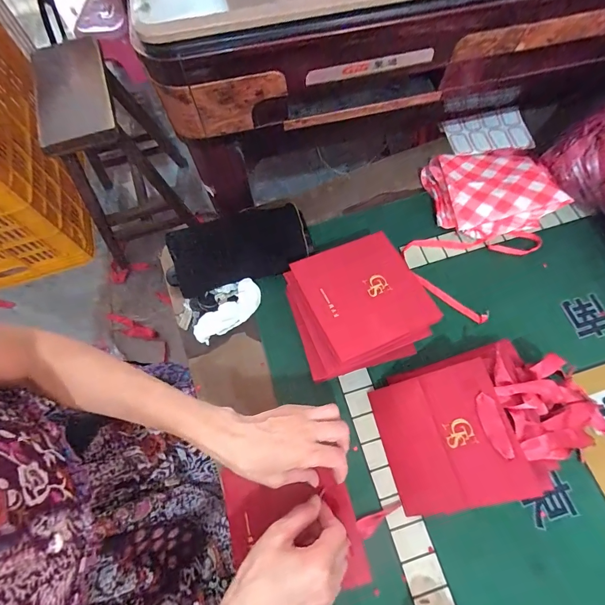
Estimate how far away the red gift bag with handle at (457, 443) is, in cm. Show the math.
Edge pixels: (441, 368), (483, 507)
Actual span ≈ 16.0 cm
Span in pixels = √((483 − 441)² + (507 − 368)²) = 145 px
Focal length ≈ 340 px
Distance = focal length × actual span / span in pixels = 340 × 16.0 / 145 = 37.5 cm
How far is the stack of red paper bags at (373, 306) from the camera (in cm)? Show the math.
Edge pixels: (305, 355), (439, 309)
Actual span ≈ 18.5 cm
Span in pixels = √((439 − 305)² + (355 − 309)²) = 142 px
Distance = focal length × actual span / span in pixels = 340 × 18.5 / 142 = 44.3 cm
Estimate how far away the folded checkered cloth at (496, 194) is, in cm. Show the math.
Edge pixels: (435, 211), (572, 200)
Actual span ≈ 20.8 cm
Span in pixels = √((572 − 435)² + (211 − 200)²) = 137 px
Distance = focal length × actual span / span in pixels = 340 × 20.8 / 137 = 51.6 cm
